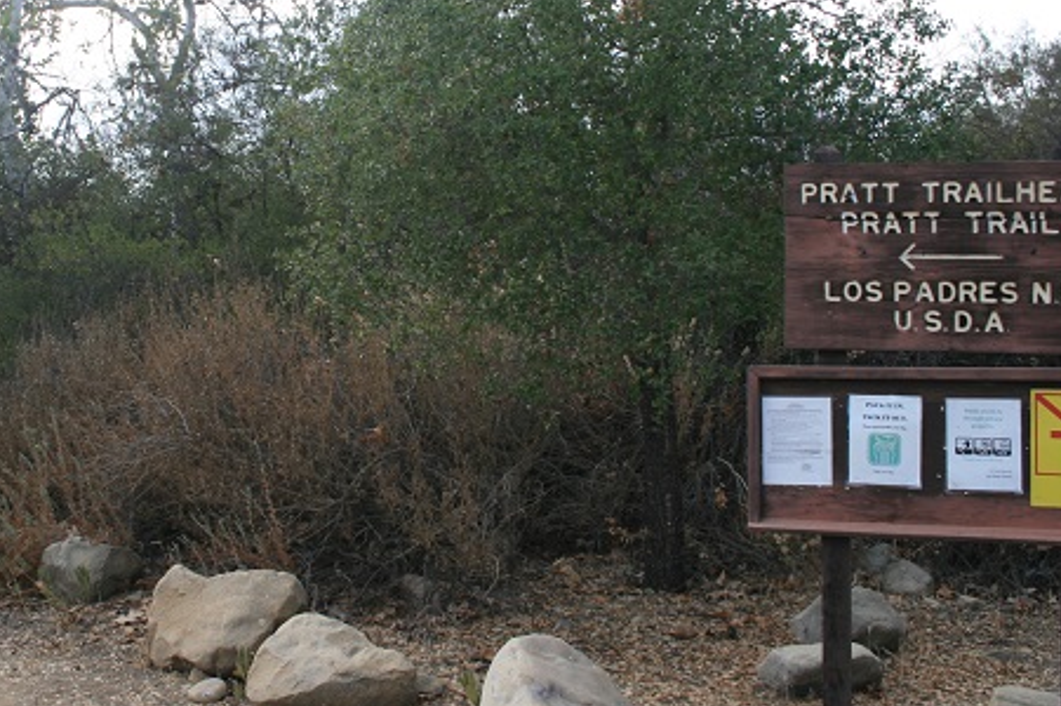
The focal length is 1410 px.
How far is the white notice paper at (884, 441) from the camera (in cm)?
515.2
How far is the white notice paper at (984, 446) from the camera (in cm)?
504.1
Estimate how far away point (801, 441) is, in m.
5.270
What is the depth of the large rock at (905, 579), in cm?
827.3
